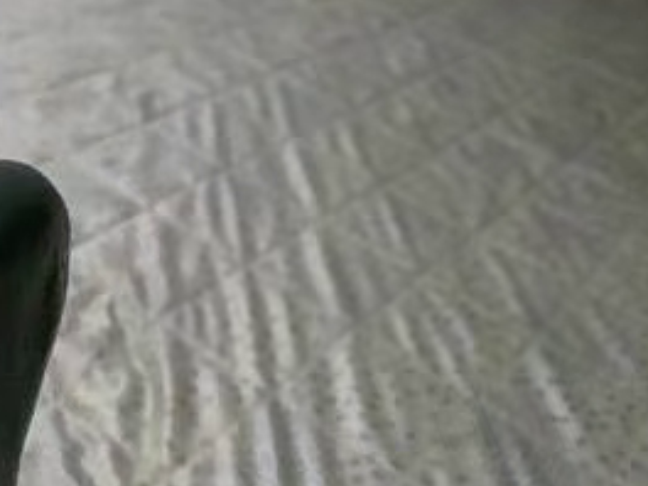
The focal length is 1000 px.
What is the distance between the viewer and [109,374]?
0.627 meters

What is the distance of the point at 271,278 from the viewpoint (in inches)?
28.93

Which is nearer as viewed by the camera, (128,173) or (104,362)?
(104,362)

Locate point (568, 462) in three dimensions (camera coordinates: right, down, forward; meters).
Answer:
(0.157, 0.141, 0.650)

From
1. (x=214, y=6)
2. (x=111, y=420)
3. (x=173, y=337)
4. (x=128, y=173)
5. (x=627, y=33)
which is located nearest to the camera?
(x=111, y=420)

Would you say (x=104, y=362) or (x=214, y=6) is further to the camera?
(x=214, y=6)

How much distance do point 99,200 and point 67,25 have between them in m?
0.306

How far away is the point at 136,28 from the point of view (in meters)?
1.021

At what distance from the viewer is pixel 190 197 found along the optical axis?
0.797 metres

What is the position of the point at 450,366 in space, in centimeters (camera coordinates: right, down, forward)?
(8.7, 8.6, 69.9)

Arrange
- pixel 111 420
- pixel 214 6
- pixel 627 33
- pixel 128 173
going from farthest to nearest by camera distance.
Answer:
pixel 627 33 → pixel 214 6 → pixel 128 173 → pixel 111 420

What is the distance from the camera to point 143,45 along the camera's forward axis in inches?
39.15

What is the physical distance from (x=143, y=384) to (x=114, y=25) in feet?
1.676

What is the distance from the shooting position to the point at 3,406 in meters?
0.087

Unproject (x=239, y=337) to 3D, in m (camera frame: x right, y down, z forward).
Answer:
(-0.058, 0.063, 0.678)

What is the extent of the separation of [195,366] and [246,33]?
0.520m

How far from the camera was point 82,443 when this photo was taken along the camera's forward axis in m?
0.579

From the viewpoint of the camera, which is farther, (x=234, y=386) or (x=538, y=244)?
(x=538, y=244)

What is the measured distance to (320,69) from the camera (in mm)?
1032

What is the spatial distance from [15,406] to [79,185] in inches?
27.89

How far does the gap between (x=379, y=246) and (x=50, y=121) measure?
0.991ft

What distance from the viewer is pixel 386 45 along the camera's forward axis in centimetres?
112.2

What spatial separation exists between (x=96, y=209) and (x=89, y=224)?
0.77 inches
